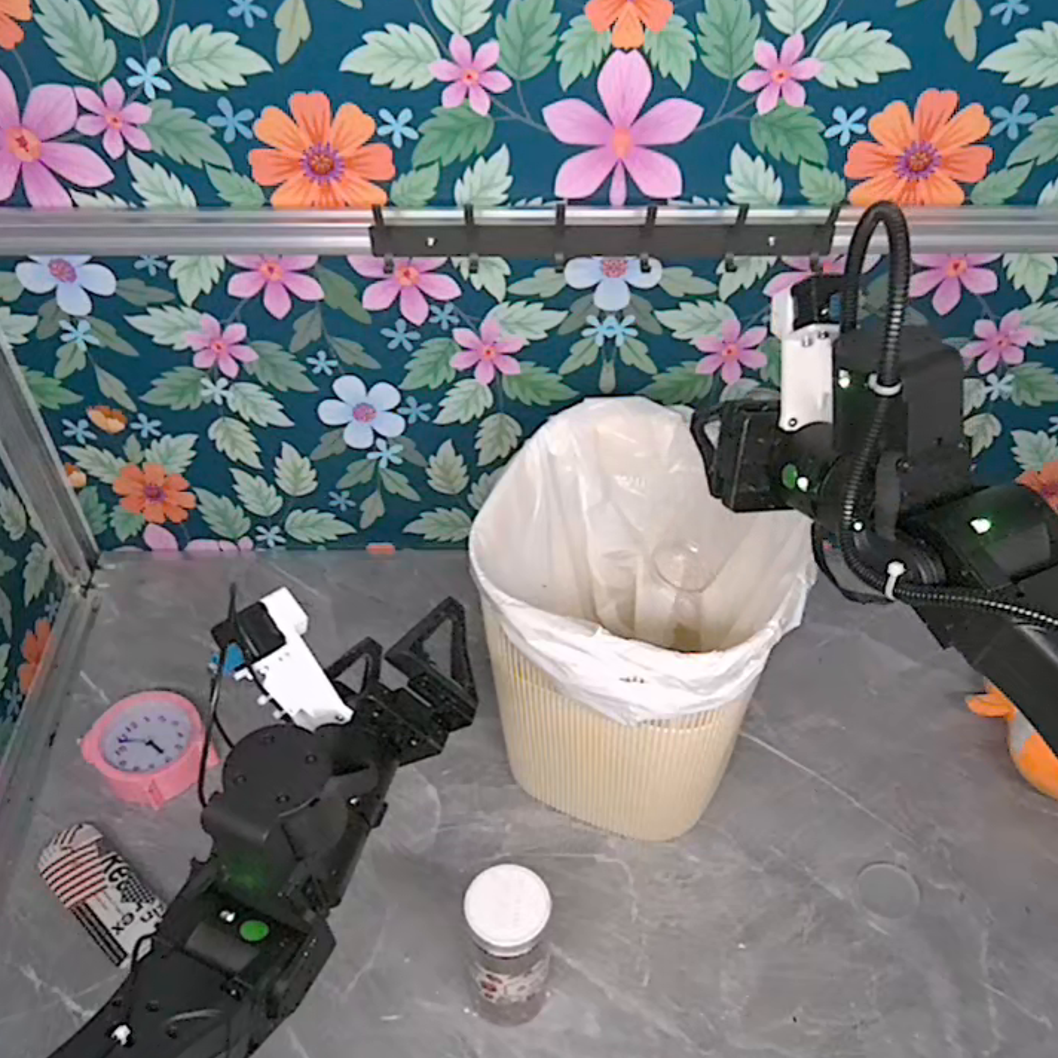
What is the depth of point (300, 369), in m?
1.07
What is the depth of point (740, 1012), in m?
0.90
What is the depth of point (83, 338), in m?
1.05
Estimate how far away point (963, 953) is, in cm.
93.8
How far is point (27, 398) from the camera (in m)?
1.10
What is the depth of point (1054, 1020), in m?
0.89
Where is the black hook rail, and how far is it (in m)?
(471, 237), 0.945 m
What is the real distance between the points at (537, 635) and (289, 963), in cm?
29.1
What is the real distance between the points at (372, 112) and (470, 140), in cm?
8.2
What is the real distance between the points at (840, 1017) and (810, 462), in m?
0.49
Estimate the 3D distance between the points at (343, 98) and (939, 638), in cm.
64.9
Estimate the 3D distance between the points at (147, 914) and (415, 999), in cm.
23.8
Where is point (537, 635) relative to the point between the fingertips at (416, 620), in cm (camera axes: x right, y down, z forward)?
8.3, 1.0, 2.5
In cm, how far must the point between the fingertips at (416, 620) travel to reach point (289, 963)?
25.4
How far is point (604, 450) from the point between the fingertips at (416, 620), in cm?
27.4
